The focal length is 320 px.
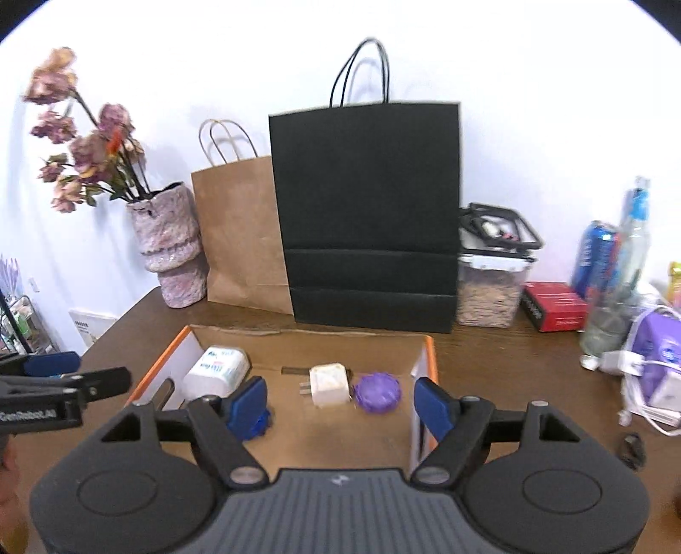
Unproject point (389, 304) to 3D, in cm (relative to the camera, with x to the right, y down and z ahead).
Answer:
(7.0, -0.4, 46.6)

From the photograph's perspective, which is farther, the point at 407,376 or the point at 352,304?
the point at 352,304

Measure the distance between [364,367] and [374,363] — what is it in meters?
0.015

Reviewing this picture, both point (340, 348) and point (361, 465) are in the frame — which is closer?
point (361, 465)

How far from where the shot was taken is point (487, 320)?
45.3 centimetres

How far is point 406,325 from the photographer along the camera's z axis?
1.566 ft

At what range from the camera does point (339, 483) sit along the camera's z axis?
54mm

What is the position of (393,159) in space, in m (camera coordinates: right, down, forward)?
(0.063, -0.181, 0.354)

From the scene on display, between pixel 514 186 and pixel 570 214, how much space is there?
4.60 inches

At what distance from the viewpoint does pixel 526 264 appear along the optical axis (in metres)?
0.378

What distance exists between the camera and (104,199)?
63.6 cm

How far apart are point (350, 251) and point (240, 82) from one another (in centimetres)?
35.6

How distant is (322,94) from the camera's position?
1.353 feet

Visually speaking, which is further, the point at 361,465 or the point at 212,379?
the point at 212,379

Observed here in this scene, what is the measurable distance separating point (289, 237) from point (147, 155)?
0.420m

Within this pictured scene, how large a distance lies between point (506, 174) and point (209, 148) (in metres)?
0.519

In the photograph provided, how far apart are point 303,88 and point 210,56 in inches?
7.94

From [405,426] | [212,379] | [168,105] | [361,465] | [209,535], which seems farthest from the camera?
[168,105]

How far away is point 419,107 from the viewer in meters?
0.311

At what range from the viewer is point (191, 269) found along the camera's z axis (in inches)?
22.99

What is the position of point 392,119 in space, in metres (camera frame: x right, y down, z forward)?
(0.061, -0.225, 0.327)

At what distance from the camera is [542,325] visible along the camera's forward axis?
16.48 inches

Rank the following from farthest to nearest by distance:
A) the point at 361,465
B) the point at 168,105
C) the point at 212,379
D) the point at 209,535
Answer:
the point at 168,105 > the point at 212,379 > the point at 361,465 > the point at 209,535
